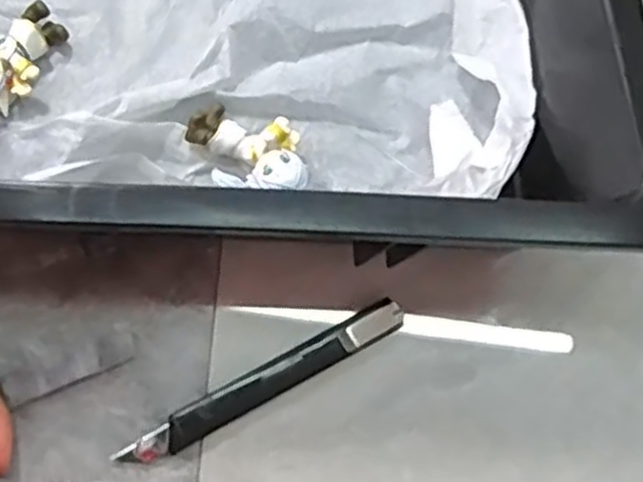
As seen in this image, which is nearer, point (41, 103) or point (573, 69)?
point (41, 103)

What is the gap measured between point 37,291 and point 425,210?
0.607ft

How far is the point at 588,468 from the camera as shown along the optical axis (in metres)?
0.395

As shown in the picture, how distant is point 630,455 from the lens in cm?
40.1

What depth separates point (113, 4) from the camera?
0.396m

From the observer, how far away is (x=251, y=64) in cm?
39.5

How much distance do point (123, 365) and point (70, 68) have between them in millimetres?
157

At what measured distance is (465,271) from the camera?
0.400m

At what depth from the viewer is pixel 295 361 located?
36.9 cm

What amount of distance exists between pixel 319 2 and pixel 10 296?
0.735 ft

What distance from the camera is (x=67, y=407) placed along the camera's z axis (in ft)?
1.143

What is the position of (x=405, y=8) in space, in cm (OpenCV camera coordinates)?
(4.4, -12.7, 41.8)

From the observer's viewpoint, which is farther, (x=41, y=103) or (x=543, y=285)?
(x=543, y=285)

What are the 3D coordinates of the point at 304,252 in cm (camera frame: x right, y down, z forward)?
(-1.0, 0.5, 38.2)

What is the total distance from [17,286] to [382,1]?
246 mm

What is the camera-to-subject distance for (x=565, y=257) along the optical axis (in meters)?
0.415

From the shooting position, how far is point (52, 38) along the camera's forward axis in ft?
1.232

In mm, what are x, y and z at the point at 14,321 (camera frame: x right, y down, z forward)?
(-145, 40, 349)

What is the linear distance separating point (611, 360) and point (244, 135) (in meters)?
0.199

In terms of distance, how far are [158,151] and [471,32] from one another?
0.172m
